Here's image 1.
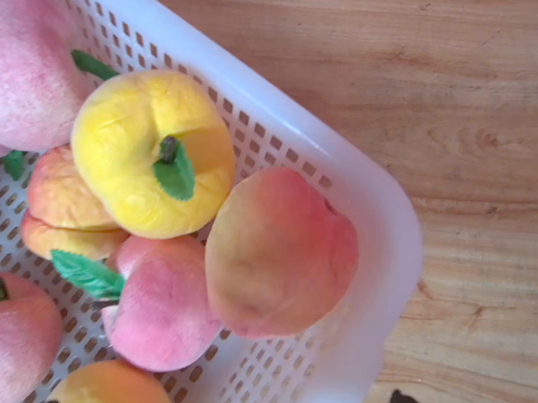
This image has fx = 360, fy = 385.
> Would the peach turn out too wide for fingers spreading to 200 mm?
No
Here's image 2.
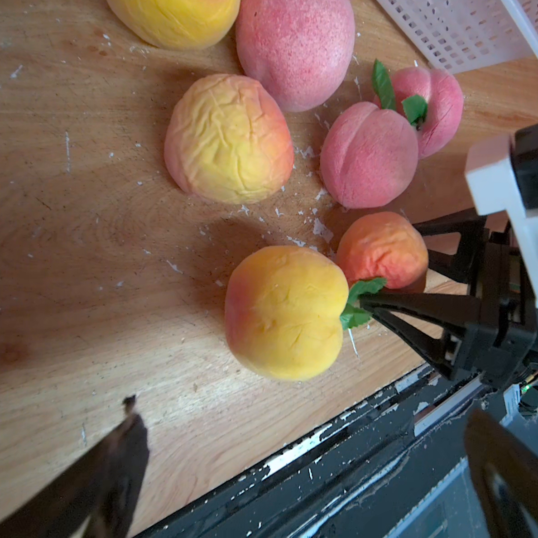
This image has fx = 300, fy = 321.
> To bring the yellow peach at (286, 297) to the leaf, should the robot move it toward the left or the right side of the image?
Right
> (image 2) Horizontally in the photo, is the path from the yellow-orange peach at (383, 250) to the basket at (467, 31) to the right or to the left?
Right
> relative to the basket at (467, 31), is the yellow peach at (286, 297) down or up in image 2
Down
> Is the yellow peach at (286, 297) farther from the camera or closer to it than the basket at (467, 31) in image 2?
Closer
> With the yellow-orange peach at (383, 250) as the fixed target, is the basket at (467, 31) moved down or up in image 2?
Down
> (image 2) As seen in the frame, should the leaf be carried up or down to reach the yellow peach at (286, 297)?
Down
